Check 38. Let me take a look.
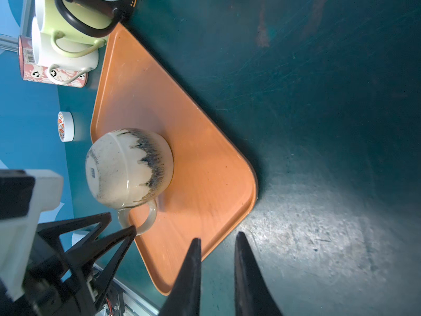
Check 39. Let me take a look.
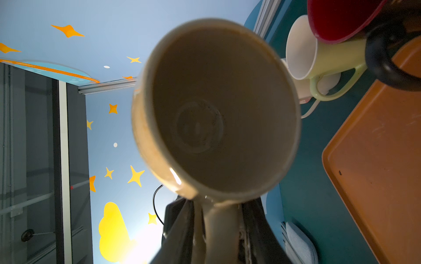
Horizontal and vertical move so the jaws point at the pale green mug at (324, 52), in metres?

right: 0.143 and up: 0.075

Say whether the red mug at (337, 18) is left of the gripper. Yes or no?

no

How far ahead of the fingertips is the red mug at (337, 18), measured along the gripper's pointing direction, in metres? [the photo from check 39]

0.135

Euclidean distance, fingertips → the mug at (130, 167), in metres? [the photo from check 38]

0.142

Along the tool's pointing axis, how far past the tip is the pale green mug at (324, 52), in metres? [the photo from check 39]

0.139

